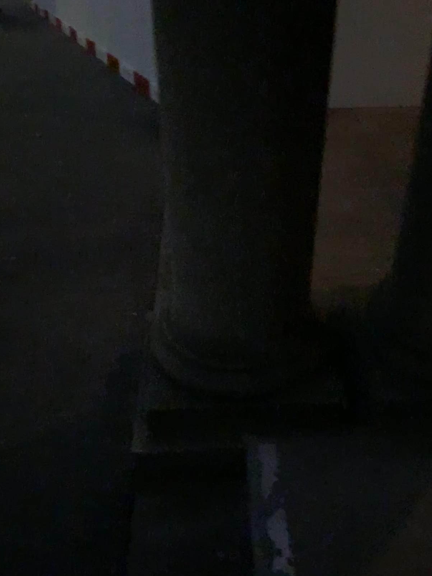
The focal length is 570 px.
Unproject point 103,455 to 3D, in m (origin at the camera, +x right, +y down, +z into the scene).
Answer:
(-0.35, 0.53, 1.83)

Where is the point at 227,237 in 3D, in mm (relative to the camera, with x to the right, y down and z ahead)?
(28, -125, 1407)

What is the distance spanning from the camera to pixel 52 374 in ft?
7.09

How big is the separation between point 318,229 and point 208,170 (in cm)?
139

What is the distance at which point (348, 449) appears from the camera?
1615 mm

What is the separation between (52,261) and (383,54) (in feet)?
8.60

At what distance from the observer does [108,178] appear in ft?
12.1

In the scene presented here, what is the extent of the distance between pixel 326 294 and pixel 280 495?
31.3 inches

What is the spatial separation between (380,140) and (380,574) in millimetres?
2720

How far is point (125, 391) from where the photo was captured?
6.77 feet

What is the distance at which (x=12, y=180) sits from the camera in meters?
3.71

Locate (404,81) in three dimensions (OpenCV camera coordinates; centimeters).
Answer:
(132, -144, 389)

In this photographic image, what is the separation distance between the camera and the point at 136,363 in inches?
85.6

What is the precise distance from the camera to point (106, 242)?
298 cm

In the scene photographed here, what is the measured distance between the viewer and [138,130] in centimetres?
454

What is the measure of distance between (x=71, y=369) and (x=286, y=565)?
1.14 m

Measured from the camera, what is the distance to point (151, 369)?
5.68ft

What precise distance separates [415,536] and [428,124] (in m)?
1.00
